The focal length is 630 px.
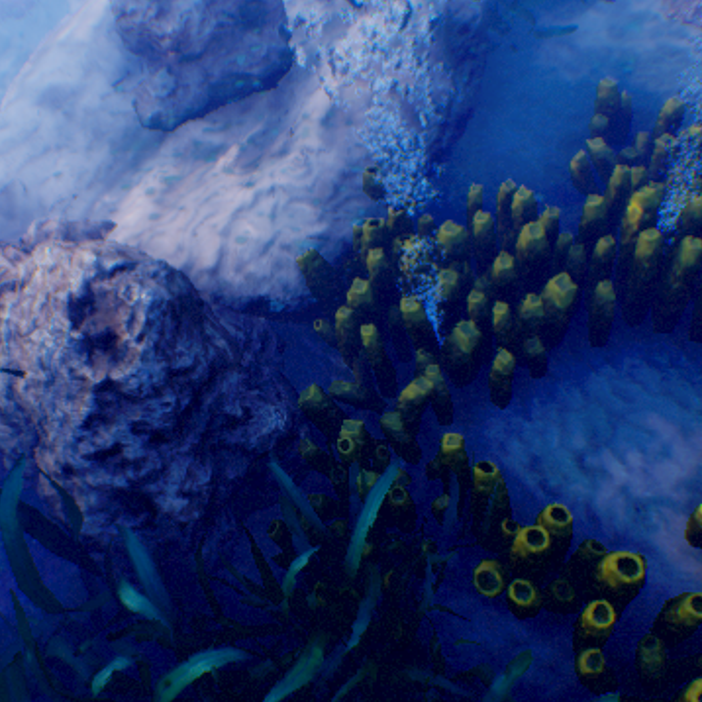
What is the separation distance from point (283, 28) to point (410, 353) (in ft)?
10.8

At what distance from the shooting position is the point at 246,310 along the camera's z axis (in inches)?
175

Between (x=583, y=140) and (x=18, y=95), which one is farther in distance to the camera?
(x=18, y=95)

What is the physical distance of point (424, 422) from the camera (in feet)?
13.0

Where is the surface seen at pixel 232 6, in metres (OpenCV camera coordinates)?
(-1.04, -2.86, 5.52)

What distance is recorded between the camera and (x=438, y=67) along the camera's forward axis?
16.1 feet

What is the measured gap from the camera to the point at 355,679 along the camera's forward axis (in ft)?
8.24

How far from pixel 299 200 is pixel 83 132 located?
9.49ft

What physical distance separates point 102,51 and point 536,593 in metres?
6.65

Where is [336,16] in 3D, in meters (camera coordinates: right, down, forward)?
(-0.20, -3.33, 6.75)

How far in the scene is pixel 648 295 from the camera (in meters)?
3.84

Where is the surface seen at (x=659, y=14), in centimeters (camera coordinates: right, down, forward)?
(257, -281, 602)

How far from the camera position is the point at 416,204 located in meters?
5.22

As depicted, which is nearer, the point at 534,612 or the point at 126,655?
the point at 126,655

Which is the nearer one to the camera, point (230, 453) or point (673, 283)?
point (230, 453)

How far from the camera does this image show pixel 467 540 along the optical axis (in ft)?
11.3

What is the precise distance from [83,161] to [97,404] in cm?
365

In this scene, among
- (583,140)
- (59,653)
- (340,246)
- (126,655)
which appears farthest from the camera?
(583,140)

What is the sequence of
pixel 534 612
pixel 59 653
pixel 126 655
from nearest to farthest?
1. pixel 126 655
2. pixel 534 612
3. pixel 59 653

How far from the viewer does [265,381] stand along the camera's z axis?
4.05 metres

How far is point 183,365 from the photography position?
3102 mm

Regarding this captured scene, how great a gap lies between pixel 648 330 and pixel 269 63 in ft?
12.1

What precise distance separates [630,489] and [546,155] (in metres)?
2.86
